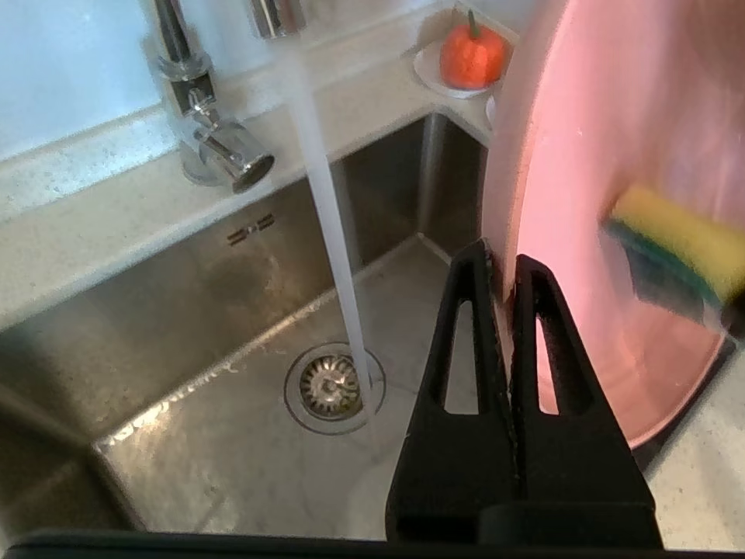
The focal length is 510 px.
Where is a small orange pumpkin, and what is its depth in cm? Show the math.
Pixel: (471, 60)
Endpoints: (448, 85), (494, 32)
Span in the image = √((494 − 448)² + (85 − 32)²) = 70 px
True span ≈ 7.8 cm
Distance = focal length × true span ÷ span in the image = 510 × 7.8 ÷ 70 = 56.8 cm
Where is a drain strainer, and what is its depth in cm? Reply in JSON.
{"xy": [323, 394], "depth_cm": 62.5}
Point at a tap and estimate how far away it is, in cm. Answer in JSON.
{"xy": [226, 157], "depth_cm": 39.8}
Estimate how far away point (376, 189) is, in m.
0.619
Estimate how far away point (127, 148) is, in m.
0.462
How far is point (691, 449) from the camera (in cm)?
37.8
